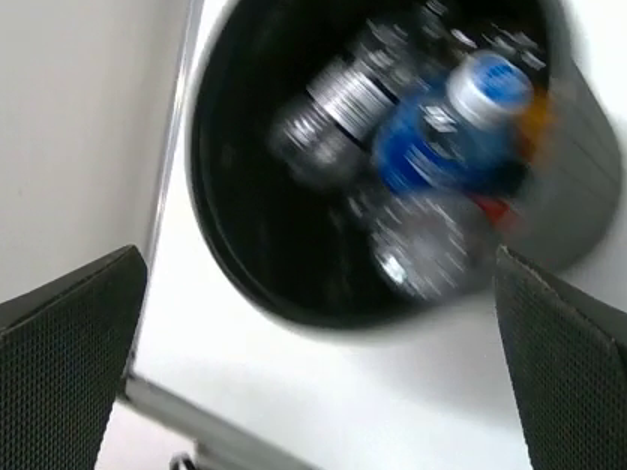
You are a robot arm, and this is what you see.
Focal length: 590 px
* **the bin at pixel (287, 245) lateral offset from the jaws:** Left 3.1cm.
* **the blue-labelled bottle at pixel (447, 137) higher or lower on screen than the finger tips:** Higher.
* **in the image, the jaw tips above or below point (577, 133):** Below.
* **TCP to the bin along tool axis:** 13.8cm.
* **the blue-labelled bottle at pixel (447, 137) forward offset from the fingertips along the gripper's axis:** 14.6cm.
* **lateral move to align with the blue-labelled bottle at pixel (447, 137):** Right 6.3cm.
